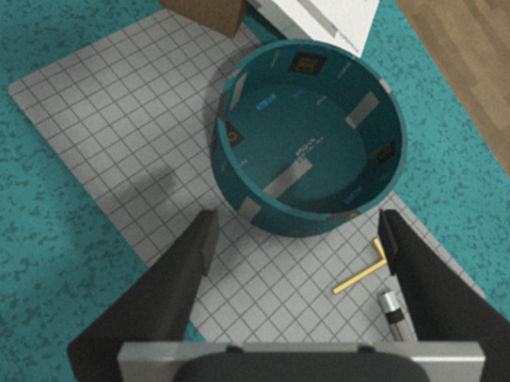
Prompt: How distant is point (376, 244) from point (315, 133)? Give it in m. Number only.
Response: 0.115

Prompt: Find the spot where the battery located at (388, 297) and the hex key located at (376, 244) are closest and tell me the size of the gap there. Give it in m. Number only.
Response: 0.017

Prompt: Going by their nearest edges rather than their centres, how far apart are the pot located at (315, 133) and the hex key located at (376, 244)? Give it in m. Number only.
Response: 0.028

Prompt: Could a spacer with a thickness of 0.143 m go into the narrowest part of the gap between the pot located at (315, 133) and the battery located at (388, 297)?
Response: no

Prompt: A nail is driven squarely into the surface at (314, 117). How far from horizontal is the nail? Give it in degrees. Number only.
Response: 90

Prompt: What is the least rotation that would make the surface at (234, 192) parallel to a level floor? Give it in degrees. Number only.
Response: 90

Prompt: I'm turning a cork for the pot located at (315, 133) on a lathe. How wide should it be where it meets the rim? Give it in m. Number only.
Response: 0.143

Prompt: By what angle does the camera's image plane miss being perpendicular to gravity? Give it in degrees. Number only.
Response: 19

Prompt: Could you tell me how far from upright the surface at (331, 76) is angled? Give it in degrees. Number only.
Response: 0

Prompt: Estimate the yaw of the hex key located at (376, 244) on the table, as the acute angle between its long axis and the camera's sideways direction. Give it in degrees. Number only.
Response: 27

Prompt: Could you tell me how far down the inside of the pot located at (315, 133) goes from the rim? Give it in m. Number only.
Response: 0.066

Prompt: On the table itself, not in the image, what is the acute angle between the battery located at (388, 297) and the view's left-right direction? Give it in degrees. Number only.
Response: 70

